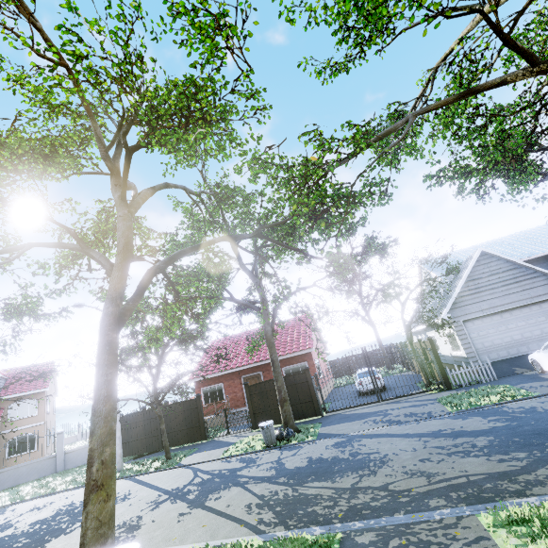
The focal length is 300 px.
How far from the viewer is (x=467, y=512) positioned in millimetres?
5448

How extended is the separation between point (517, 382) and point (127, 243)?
16488mm

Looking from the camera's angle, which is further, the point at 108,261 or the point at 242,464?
the point at 242,464

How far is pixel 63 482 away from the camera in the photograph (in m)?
16.6

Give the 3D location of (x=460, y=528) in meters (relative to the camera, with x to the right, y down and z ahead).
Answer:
(2.95, 4.03, 5.00)

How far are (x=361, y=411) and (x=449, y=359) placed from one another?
9.34 metres

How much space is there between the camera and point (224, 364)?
24.7 m

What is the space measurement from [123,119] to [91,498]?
9.05 meters

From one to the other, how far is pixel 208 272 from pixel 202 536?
1015 centimetres

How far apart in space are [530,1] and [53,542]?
19.1 m

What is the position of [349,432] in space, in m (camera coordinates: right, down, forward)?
(3.06, 6.45, 12.66)

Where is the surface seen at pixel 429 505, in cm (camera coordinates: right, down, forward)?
(295, 437, 596)

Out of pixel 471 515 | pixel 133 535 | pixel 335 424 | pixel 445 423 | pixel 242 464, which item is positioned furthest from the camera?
pixel 335 424

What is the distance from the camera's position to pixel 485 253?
1810 cm

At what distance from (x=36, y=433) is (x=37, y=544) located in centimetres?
2573

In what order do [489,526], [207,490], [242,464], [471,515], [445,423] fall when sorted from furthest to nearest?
[242,464] > [445,423] > [207,490] > [471,515] > [489,526]

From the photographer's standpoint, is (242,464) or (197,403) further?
(197,403)

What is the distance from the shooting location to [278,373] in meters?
15.3

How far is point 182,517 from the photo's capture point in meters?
8.21

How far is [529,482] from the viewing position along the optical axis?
231 inches

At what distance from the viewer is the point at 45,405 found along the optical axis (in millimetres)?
29638

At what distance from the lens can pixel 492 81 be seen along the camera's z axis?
6858 mm

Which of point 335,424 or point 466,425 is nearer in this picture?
point 466,425
